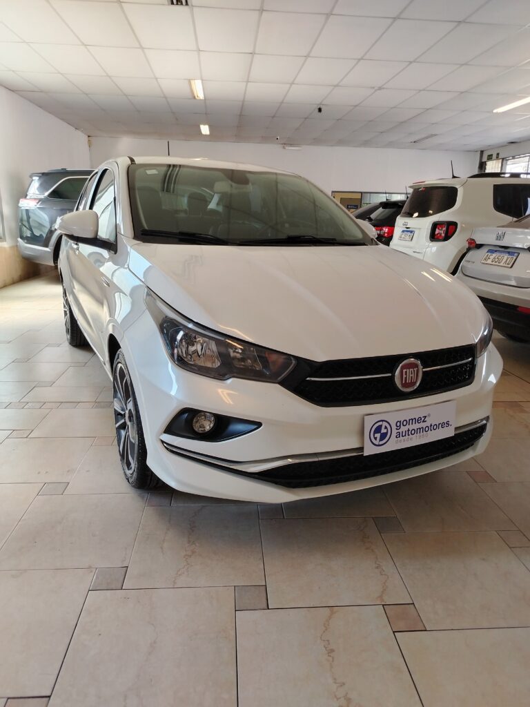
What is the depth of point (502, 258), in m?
4.072
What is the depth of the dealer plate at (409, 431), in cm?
167.1
